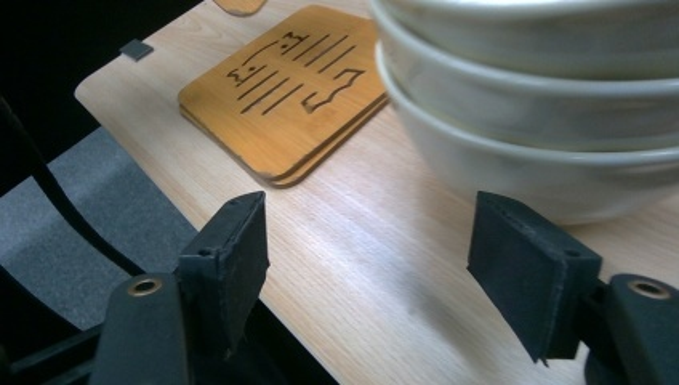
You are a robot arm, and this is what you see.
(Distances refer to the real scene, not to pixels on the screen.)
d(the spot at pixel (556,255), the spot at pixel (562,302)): 0.009 m
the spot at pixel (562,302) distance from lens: 0.067 m
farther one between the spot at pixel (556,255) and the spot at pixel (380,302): The spot at pixel (380,302)
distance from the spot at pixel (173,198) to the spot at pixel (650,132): 0.213 m
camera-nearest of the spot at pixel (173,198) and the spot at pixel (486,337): The spot at pixel (486,337)
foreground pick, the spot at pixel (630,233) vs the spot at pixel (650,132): The spot at pixel (650,132)
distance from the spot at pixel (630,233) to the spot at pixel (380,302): 0.097 m
